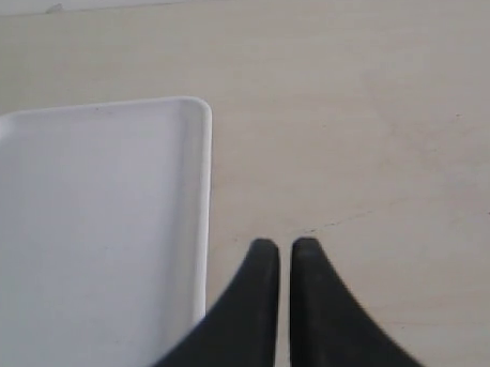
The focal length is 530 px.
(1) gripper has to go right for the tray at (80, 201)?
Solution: no
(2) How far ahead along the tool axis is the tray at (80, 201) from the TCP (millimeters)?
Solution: about 233 mm
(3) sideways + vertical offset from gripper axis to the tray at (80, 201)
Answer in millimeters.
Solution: 145 mm to the left and 103 mm down
